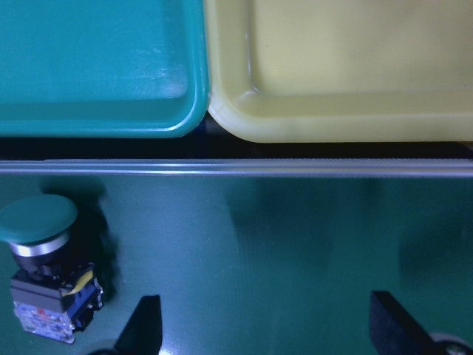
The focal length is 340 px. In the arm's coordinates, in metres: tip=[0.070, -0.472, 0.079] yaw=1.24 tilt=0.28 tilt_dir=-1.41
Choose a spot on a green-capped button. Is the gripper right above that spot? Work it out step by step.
Green-capped button: pixel (33, 218)
Spot straight below the gripper: (269, 281)
Offset right in the picture: about -0.121 m
Offset up in the picture: about 0.033 m
Picture right, in the arm's axes = (cos(yaw), sin(yaw)) = (cos(1.24), sin(1.24)) = (0.325, 0.946)
Picture up, in the arm's axes = (-sin(yaw), cos(yaw)) = (-0.946, 0.325)
Move = offset right * picture right + offset up * picture up = -0.121 * (0.325, 0.946) + 0.033 * (-0.946, 0.325) = (-0.071, -0.104) m
New position = tip + move = (0.070, -0.472) + (-0.071, -0.104) = (-0.001, -0.576) m
Length of the move = sqrt((-0.071)^2 + (-0.104)^2) = 0.126 m
Lined up (within 0.02 m)? 0.126 >= 0.02, so no
